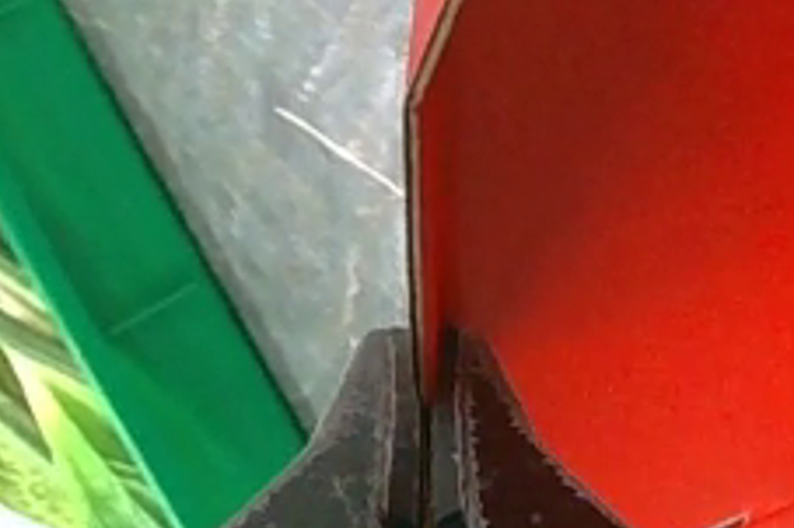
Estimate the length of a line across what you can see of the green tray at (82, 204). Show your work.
Real span ≈ 6.1 cm
Edges: (3, 230), (140, 152)
Apparent span = √((140 - 3)² + (230 - 152)²) = 158 px
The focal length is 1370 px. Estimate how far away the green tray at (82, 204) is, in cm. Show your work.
Distance from the camera = focal length × real span / apparent span = 1370 × 6.1 / 158 = 52.9 cm
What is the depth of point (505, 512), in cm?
9.5
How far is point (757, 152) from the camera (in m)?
0.152
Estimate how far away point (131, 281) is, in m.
0.509
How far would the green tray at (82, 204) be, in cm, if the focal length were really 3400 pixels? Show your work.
Distance from the camera = focal length × real span / apparent span = 3400 × 6.1 / 158 = 131.3 cm
